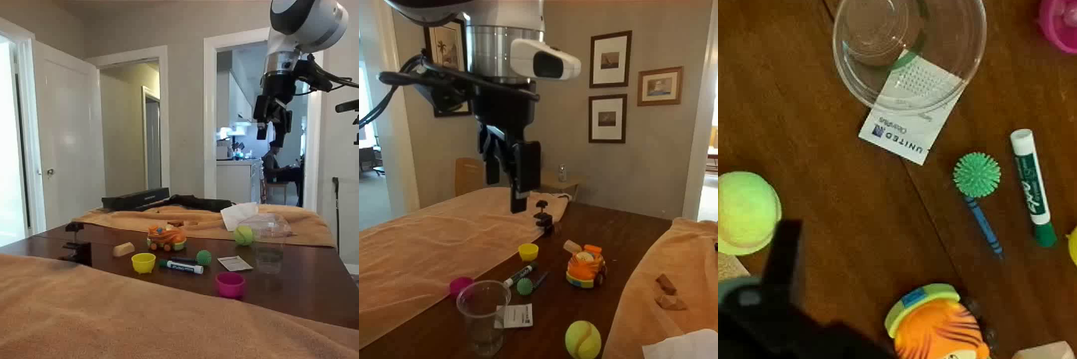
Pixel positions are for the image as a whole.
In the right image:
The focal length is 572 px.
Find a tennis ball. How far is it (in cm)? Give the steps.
Pixel: (739, 213)
Edge pixels: (720, 252), (754, 173)
Size in the image = sqrt((754 - 720)**2 + (252 - 173)**2) = 86 px
Actual size ~ 6.3 cm
Distance from the camera = focal length * actual size / size in the image = 572 * 6.3 / 86 = 41.9 cm
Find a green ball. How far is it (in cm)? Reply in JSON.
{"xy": [978, 175], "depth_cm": 47.8}
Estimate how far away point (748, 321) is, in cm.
10.8
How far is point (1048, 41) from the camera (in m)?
0.479
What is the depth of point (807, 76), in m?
0.447
